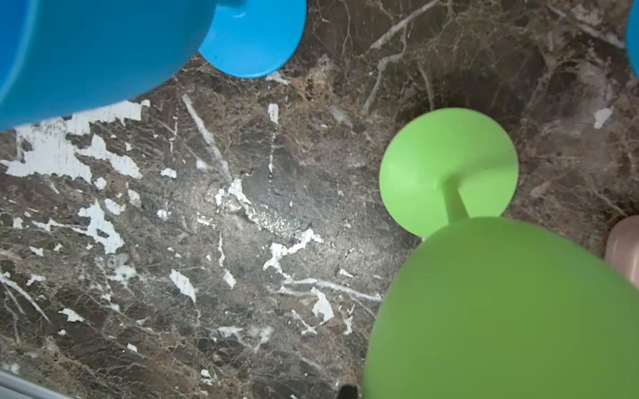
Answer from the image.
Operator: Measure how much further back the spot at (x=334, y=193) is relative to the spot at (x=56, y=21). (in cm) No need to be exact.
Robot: 17 cm, approximately.
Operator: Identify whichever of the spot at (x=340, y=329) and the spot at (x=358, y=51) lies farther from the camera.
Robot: Looks like the spot at (x=340, y=329).
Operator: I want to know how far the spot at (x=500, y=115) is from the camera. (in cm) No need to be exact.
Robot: Depth: 20 cm.
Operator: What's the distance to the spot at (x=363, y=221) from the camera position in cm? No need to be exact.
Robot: I'd say 24 cm.
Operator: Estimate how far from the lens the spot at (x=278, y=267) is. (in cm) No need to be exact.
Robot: About 26 cm from the camera.
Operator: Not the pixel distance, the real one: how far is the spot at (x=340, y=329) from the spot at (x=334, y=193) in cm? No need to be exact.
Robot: approx 10 cm
